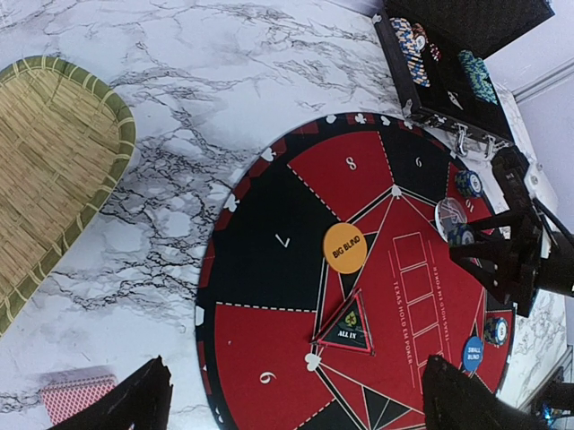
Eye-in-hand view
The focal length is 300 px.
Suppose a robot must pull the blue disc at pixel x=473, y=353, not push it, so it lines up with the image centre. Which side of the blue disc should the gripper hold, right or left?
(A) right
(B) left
(B)
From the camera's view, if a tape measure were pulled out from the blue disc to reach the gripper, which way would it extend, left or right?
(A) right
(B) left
(B)
